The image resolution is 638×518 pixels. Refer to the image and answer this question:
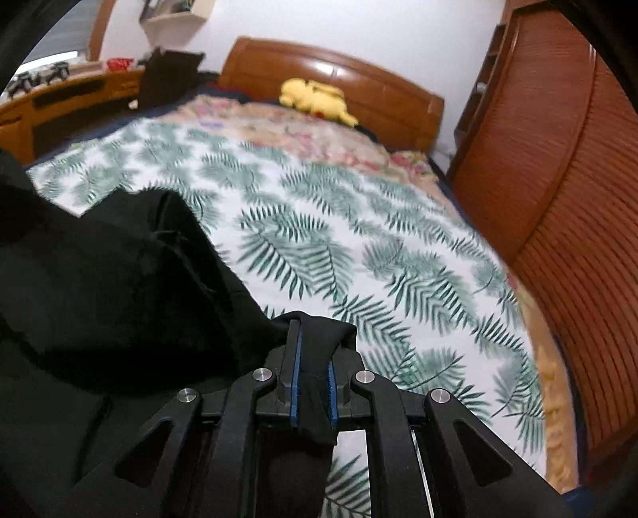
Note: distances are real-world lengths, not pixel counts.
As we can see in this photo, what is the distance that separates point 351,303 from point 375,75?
1.522m

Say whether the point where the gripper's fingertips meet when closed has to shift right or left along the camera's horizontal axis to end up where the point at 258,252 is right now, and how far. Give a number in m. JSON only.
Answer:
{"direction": "left", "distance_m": 0.072}

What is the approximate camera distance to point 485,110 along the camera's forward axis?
844 mm

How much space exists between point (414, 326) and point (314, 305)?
0.129 m

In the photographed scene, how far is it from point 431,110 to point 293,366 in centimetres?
170.6

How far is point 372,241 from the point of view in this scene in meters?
0.400

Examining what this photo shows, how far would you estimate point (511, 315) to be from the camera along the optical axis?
29.5 cm

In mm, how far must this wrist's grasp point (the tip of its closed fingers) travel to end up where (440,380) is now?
199

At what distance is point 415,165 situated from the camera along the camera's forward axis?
1125mm

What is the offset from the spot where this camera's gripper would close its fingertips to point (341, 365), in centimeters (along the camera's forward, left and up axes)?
(-4.4, -0.9, -0.1)

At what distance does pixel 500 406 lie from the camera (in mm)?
198

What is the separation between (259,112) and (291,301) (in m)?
1.125

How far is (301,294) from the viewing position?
283 millimetres

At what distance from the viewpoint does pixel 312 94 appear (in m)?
1.093

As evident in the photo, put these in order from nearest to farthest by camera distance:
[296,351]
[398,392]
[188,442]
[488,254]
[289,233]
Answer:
[188,442] < [398,392] < [296,351] < [289,233] < [488,254]

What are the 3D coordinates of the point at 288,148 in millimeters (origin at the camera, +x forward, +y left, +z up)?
(776, 84, 402)

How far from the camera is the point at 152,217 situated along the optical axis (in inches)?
3.90

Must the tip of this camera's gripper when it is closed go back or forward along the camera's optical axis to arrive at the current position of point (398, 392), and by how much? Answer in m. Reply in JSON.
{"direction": "back", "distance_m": 0.063}

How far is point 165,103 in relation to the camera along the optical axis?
891 millimetres

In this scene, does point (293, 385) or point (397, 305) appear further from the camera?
point (397, 305)

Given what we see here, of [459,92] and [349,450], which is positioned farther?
[459,92]

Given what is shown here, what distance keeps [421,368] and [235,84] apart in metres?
1.716

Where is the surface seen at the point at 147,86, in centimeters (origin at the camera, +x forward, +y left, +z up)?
(69.5, 74.9, 81.0)

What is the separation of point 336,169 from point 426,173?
667mm

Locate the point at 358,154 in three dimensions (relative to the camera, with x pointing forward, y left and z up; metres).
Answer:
(0.973, -0.195, 0.478)

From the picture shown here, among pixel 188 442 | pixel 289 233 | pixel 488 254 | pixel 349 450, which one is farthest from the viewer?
pixel 488 254

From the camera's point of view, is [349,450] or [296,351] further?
[349,450]
